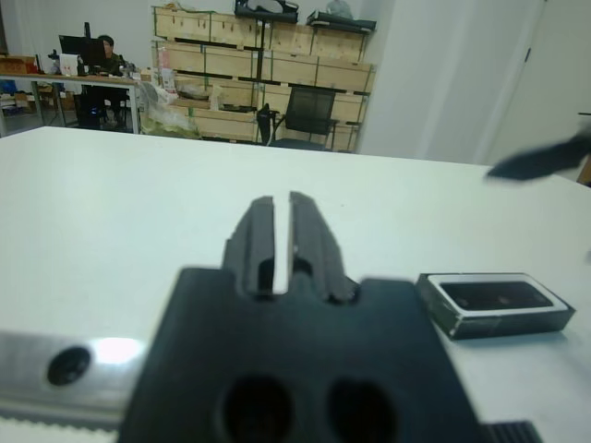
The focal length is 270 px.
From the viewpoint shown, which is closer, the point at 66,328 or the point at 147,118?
the point at 66,328

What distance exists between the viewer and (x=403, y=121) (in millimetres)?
2814

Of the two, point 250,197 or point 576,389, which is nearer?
point 576,389

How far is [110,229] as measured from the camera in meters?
0.279

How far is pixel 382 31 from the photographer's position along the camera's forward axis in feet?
8.508

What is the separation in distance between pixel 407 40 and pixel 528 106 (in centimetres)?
128.8

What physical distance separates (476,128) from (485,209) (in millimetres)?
3044

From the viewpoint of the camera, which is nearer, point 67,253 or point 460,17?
point 67,253

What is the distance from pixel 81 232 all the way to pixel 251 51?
298.8 centimetres

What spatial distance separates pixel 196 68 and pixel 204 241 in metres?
3.062

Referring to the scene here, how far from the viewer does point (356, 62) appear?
2.756 metres

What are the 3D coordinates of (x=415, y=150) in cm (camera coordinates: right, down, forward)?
(145.5, -77.3, 292.2)

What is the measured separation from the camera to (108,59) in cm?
313.8

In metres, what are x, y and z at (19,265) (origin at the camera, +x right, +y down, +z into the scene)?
(-0.209, 0.034, 0.215)

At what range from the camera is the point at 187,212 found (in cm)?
33.0

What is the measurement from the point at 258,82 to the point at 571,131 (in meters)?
2.774

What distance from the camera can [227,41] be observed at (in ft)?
9.142

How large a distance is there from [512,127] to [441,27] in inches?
46.60

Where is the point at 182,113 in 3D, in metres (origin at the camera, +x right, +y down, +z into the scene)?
(-0.927, -1.042, 2.604)

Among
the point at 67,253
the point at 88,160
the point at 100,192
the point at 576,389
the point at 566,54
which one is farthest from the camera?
the point at 566,54

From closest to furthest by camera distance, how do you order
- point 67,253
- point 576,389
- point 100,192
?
1. point 576,389
2. point 67,253
3. point 100,192

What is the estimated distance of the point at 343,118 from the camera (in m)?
2.929

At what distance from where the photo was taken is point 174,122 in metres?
2.500
